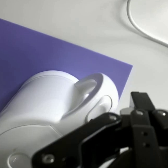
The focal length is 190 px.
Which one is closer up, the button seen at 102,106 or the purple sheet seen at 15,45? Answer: The button.
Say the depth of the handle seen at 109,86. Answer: 0.224 m.
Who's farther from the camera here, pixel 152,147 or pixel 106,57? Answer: Pixel 106,57.
